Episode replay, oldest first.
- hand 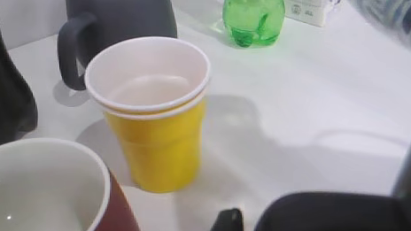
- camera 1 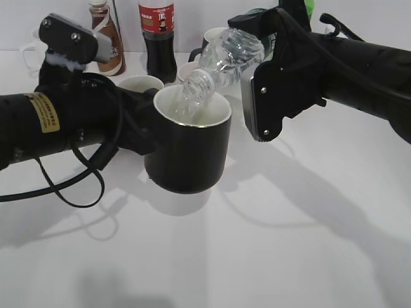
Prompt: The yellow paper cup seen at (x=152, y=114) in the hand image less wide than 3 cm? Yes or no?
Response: No

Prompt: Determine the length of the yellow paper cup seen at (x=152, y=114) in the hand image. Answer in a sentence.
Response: The object referred to as the yellow paper cup seen at (x=152, y=114) in the hand image is roughly 9.8 cm long.

